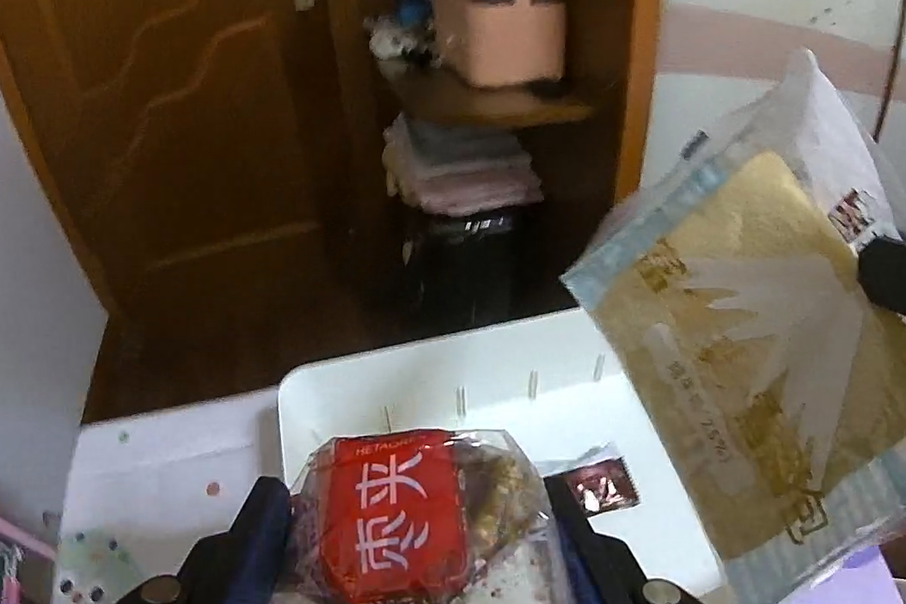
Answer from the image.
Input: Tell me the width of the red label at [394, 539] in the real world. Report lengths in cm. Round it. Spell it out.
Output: Three centimetres.
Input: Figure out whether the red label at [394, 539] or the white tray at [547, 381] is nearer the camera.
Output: The red label.
